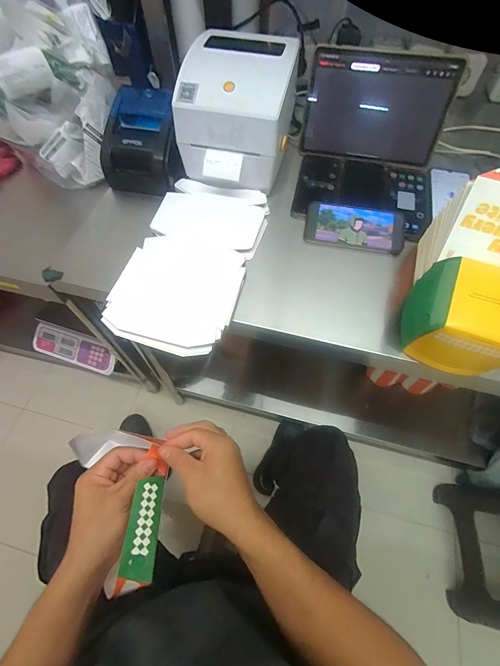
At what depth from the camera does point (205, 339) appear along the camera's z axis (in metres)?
0.43

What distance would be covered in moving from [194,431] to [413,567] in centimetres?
107.2

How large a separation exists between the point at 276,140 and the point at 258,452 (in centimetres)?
95.2

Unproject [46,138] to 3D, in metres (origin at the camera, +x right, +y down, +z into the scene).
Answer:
(-0.359, -0.345, 0.553)

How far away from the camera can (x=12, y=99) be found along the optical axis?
19.29 inches

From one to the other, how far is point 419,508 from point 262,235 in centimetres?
108.3

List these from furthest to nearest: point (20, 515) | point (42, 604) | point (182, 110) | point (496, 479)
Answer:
point (20, 515), point (496, 479), point (182, 110), point (42, 604)

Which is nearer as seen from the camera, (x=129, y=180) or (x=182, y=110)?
(x=182, y=110)

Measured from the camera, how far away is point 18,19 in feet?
1.61

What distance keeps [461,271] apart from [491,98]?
673 mm

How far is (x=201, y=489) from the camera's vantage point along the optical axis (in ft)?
1.10

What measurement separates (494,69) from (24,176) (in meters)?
1.10

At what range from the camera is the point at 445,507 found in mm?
1032

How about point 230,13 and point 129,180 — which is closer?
point 129,180

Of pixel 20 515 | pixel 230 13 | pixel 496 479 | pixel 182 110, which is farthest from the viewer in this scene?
pixel 20 515

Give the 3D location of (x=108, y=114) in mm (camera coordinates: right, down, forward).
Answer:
(-249, -386, 551)

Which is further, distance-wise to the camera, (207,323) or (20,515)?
(20,515)

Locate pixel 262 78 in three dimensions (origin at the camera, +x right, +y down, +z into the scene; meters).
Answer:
(0.018, -0.380, 0.467)

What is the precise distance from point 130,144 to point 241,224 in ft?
0.76

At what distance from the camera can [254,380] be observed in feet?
3.61

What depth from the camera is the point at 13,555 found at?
997mm

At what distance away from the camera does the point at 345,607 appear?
0.978ft

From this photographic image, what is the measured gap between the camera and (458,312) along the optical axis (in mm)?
346
